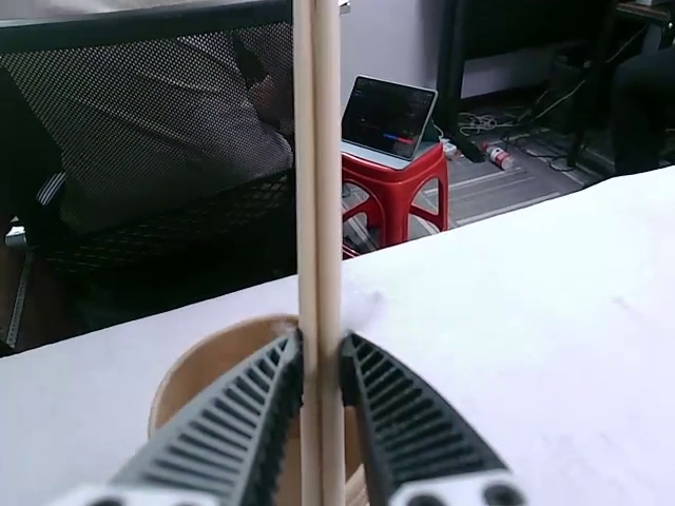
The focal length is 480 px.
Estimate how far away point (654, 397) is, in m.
0.35
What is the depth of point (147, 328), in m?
0.43
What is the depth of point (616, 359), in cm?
37.8
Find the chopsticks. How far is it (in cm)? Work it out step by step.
Location: (316, 158)
Edges: (297, 253), (340, 252)
Span in pixels = √((340 - 297)² + (253 - 252)²) = 43 px
Physical span ≈ 1.2 cm
Distance = focal length × physical span / span in pixels = 480 × 1.2 / 43 = 13.4 cm
